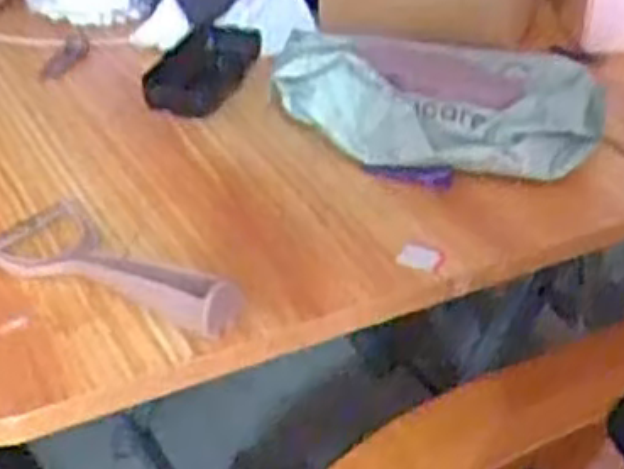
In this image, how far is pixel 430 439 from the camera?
0.602 m

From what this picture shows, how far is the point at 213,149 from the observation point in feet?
2.217

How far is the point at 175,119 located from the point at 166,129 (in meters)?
0.010

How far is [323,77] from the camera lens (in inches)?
25.71

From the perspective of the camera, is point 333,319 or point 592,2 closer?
point 333,319

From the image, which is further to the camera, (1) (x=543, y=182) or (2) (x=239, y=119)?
(2) (x=239, y=119)

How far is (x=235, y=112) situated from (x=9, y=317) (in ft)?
0.791

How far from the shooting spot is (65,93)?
0.744 metres

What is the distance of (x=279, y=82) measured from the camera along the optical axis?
0.654m

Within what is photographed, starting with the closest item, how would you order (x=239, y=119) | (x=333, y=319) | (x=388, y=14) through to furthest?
1. (x=333, y=319)
2. (x=239, y=119)
3. (x=388, y=14)

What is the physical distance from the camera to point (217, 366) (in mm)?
511

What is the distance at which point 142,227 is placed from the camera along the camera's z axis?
599 mm

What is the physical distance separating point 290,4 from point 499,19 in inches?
6.57

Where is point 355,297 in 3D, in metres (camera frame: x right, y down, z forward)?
(0.022, 0.031, 0.537)

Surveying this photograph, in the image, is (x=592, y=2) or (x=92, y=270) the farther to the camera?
(x=592, y=2)

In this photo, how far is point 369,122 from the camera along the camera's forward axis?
2.122 feet

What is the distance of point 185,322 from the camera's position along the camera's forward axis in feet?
1.690

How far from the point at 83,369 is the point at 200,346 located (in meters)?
0.054

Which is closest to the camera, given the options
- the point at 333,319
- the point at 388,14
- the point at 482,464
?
the point at 333,319

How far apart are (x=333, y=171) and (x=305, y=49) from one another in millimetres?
84

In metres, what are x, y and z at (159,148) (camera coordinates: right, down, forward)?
(-0.095, -0.054, 0.680)

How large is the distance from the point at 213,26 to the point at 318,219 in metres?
0.235

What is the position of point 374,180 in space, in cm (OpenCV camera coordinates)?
(3.7, -3.2, 63.8)
